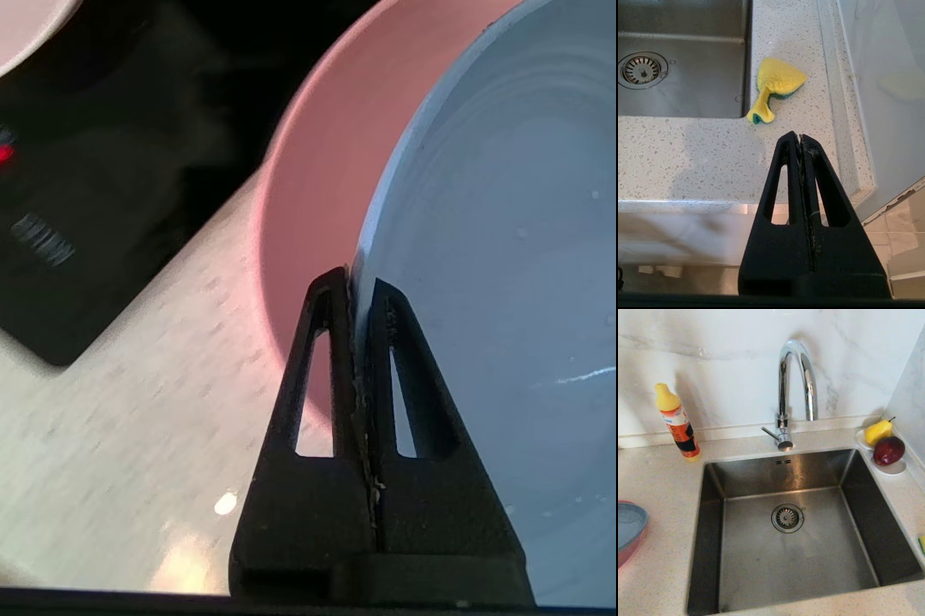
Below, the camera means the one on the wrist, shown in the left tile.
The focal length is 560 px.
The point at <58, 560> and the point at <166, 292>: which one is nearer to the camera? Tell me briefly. That's the point at <166, 292>.
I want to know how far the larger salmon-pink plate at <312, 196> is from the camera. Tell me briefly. That's 0.200 m.
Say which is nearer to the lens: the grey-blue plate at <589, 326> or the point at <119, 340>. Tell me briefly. the grey-blue plate at <589, 326>
